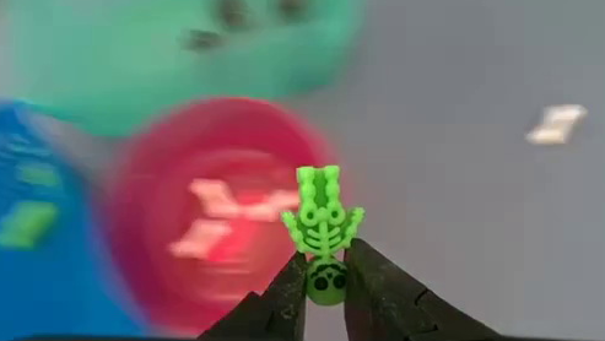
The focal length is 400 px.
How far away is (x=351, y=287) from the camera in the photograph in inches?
3.54

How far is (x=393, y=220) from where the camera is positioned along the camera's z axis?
0.751ft

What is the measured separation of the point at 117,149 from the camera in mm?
247

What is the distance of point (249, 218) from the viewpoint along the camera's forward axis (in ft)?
0.740

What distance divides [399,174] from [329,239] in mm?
142

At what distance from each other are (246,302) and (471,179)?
0.652ft

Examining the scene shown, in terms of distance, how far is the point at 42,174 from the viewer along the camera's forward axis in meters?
0.228

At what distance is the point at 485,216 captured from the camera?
228mm

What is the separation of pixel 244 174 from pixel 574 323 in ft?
0.629

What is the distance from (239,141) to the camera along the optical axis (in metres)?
0.227

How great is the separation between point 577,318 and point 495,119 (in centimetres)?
11.6

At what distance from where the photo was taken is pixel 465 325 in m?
0.063

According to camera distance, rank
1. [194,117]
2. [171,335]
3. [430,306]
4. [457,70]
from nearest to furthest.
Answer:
[430,306], [171,335], [194,117], [457,70]

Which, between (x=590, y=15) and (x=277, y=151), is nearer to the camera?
(x=277, y=151)

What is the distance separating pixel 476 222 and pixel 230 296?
0.469ft

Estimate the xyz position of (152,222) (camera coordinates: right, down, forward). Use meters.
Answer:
(-0.088, 0.030, 0.225)

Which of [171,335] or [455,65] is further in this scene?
[455,65]

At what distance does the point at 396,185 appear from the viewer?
0.772 ft

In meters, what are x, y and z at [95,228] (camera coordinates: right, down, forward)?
(-0.126, 0.035, 0.230)

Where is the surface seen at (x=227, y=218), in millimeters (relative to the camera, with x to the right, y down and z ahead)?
(-43, 28, 225)

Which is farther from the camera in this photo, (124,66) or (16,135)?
(124,66)

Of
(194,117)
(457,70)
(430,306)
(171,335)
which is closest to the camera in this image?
(430,306)

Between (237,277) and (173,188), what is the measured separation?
0.065m
